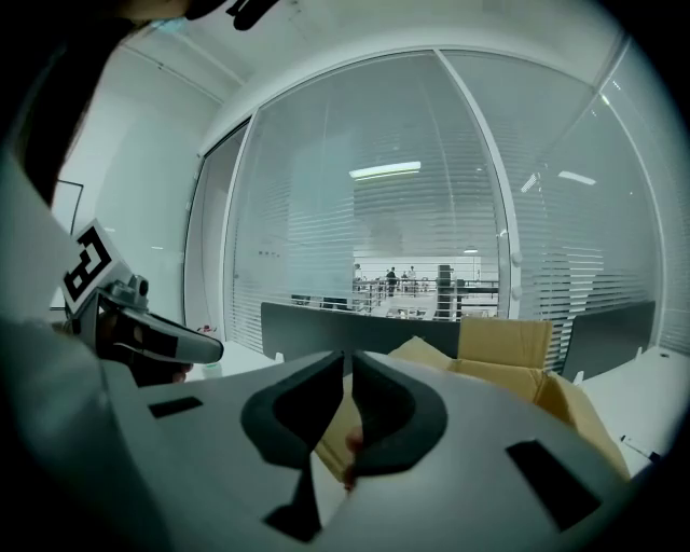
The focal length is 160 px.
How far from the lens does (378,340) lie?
442 mm

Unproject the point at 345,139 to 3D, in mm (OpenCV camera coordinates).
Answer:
(-5, -554, 577)

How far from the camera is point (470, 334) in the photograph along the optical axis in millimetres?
249

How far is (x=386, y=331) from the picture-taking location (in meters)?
0.436

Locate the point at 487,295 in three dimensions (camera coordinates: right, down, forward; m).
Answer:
(0.420, 0.076, 0.391)

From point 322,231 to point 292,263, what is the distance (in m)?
0.189

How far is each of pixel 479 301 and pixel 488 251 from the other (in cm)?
15.2

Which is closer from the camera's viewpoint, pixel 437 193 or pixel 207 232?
pixel 437 193

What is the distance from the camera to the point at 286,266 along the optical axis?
674mm

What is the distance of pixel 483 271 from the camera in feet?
1.311

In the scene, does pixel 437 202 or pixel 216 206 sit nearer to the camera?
pixel 437 202

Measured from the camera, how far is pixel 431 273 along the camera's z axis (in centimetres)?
46.2

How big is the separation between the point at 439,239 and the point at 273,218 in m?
0.695

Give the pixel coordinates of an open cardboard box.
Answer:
[518, 346]

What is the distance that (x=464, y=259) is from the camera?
42.4 centimetres

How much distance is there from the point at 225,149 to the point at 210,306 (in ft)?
6.188

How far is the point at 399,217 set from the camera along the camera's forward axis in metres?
0.503
